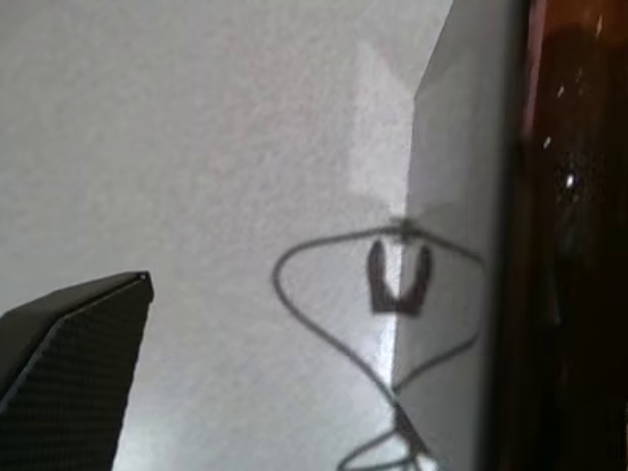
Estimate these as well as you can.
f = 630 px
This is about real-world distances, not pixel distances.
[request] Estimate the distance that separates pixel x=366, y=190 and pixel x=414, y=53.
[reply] 14.3 centimeters.
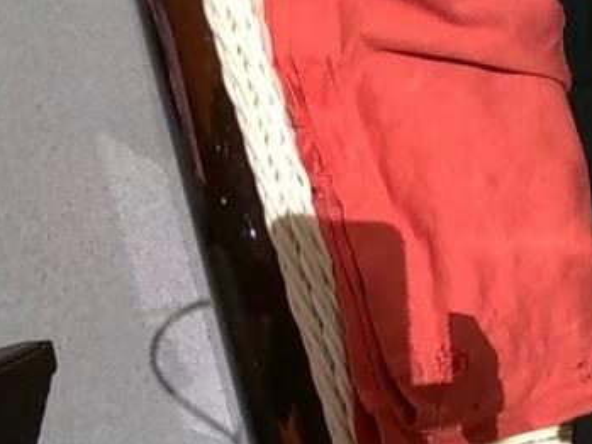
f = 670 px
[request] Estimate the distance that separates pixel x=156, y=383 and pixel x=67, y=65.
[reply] 33.8 centimeters.
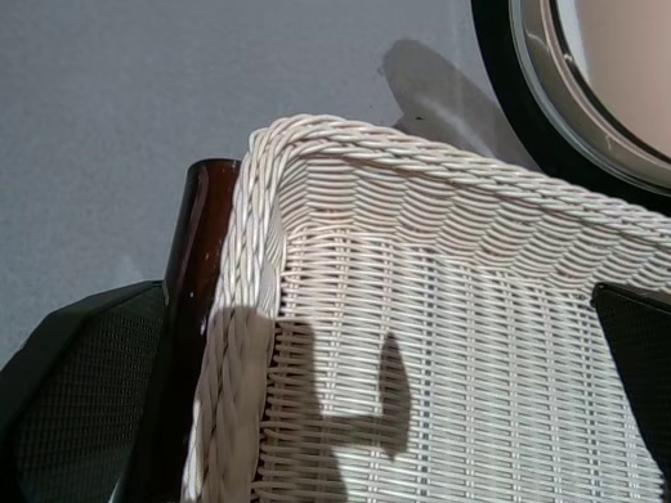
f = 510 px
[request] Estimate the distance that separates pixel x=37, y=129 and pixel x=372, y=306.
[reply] 58.0 centimeters.
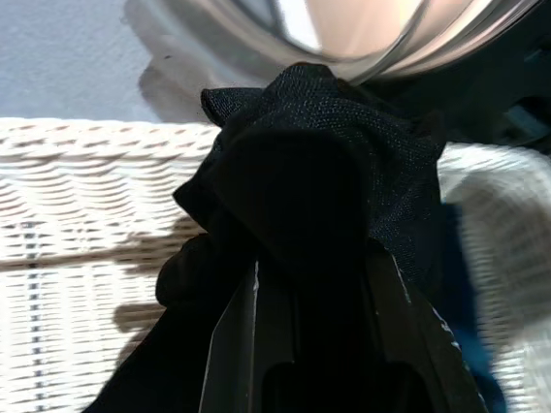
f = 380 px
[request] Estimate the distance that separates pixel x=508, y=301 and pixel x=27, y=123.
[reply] 32.0 centimeters.
